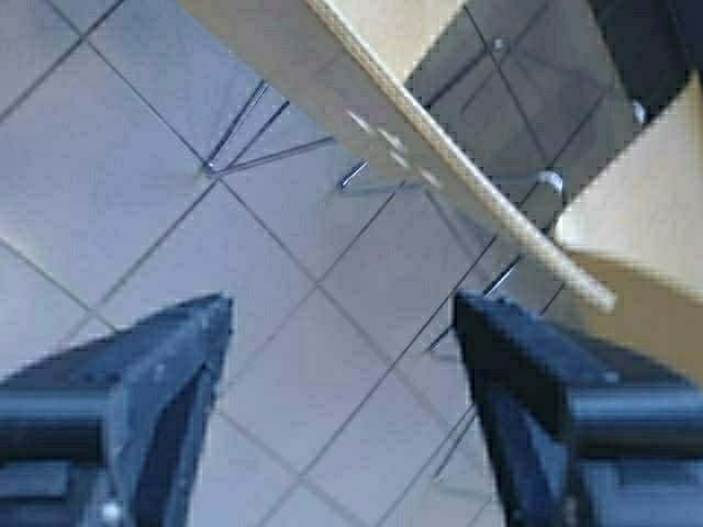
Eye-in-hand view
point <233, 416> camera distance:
129.9 cm.
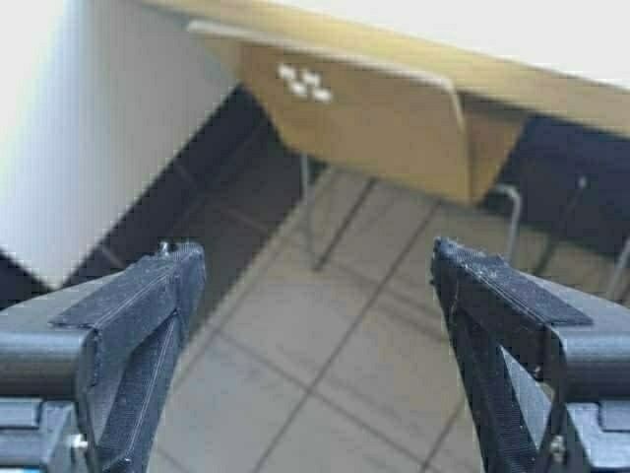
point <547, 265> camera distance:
134.8 cm.
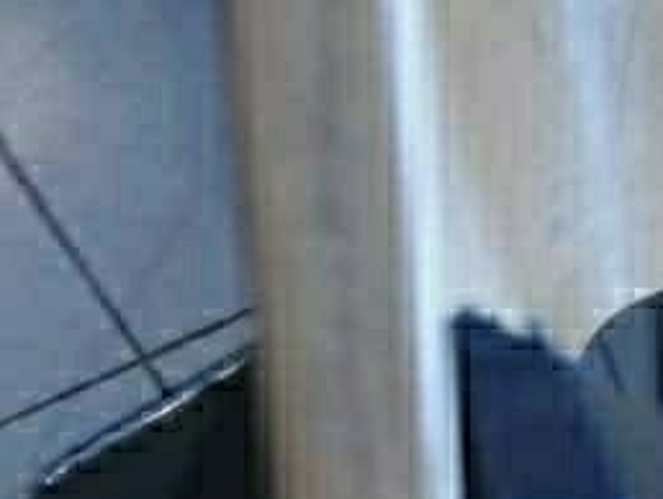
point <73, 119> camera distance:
99.6 cm.
